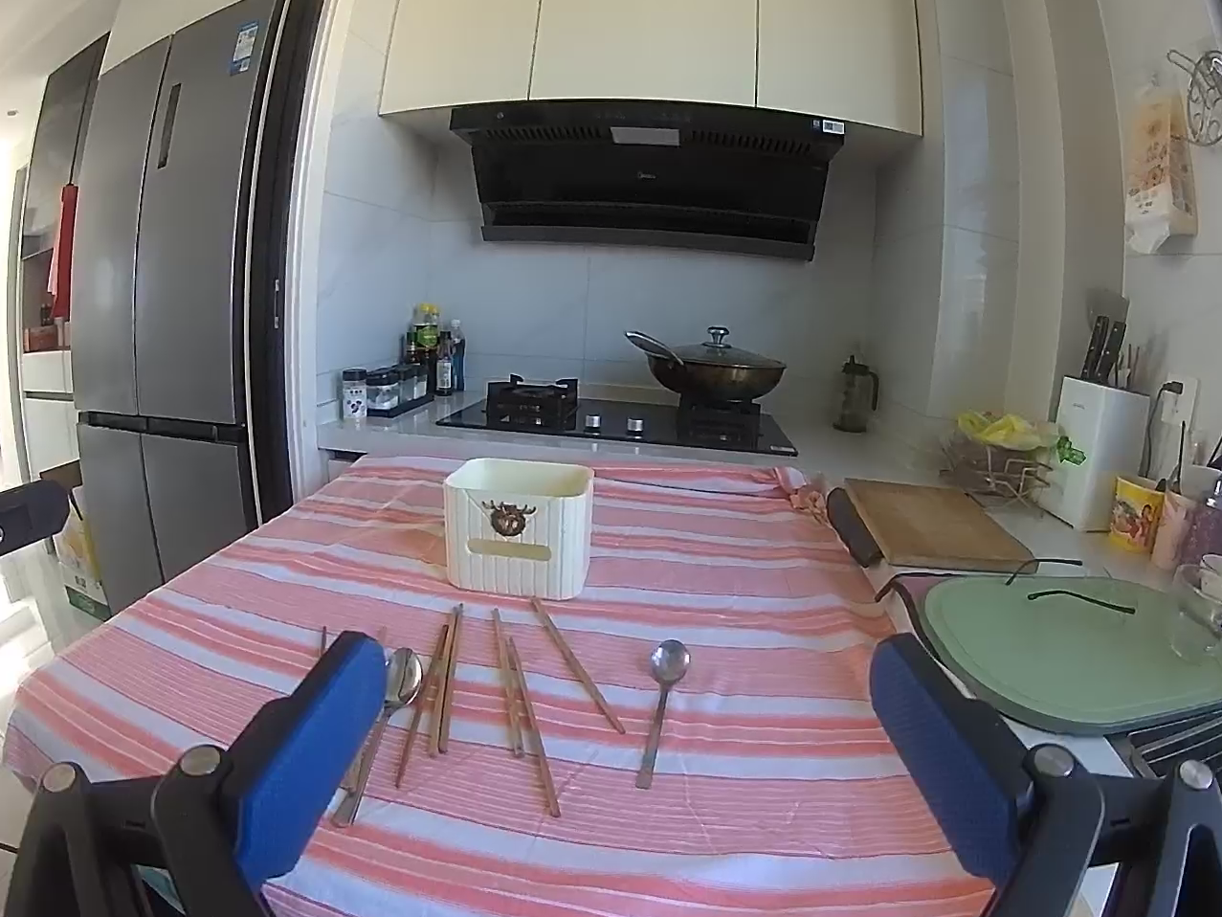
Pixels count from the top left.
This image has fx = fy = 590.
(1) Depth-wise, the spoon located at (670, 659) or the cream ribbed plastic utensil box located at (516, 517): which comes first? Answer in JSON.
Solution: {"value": "spoon"}
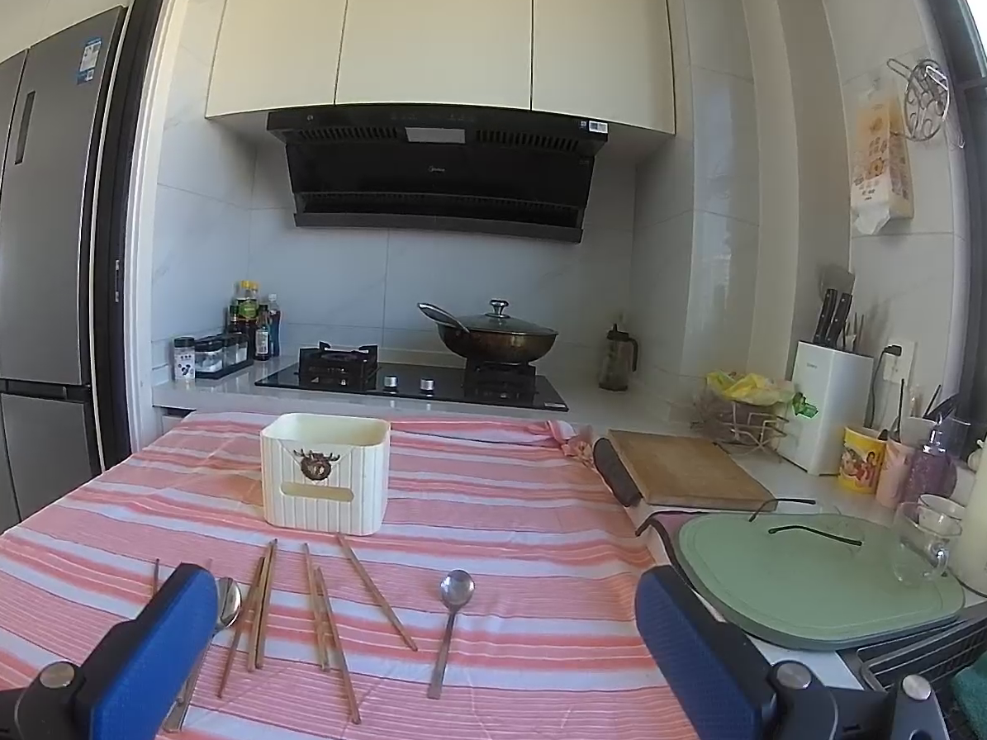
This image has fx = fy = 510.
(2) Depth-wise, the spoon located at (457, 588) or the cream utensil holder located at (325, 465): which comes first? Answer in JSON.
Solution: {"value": "spoon"}
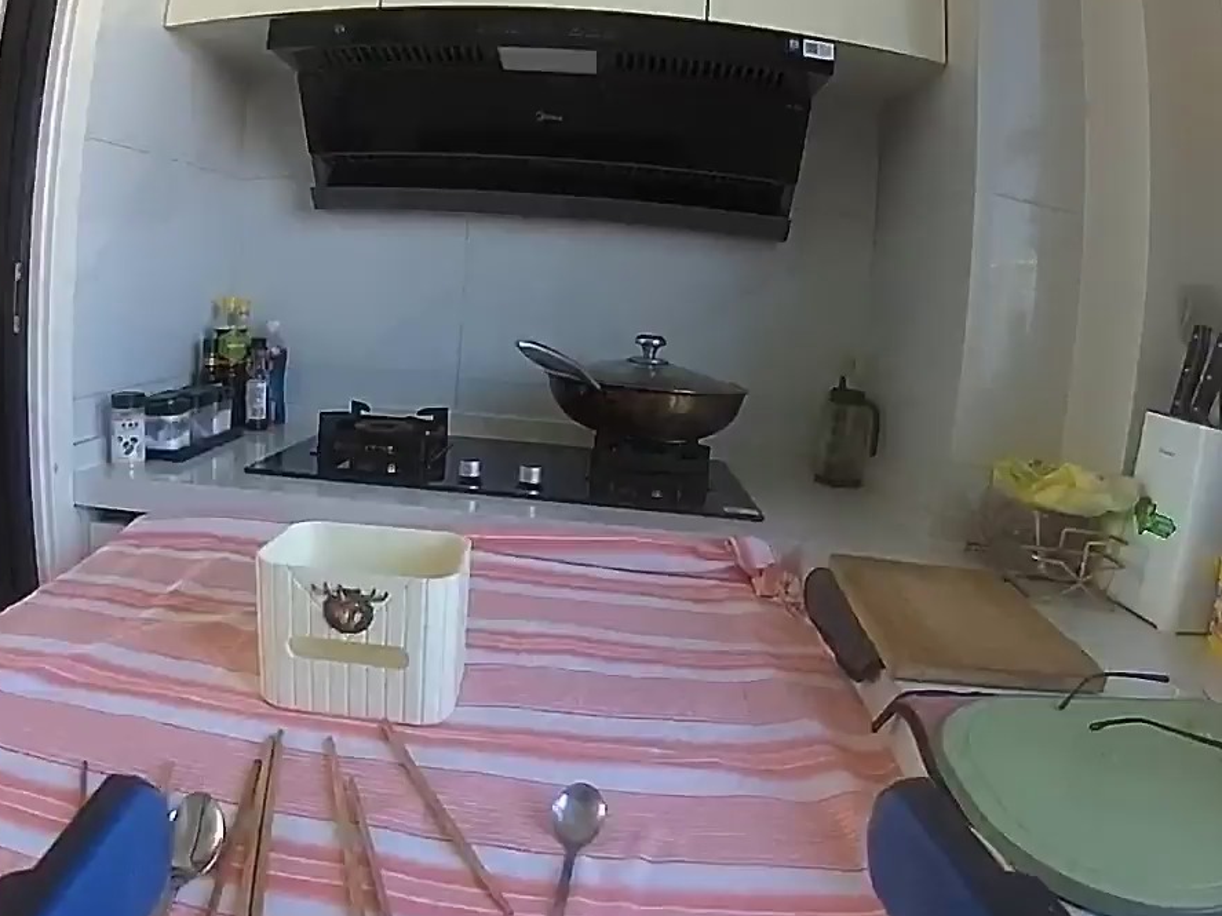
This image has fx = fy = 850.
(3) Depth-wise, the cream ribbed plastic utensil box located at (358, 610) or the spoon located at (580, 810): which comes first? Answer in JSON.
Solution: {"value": "spoon"}
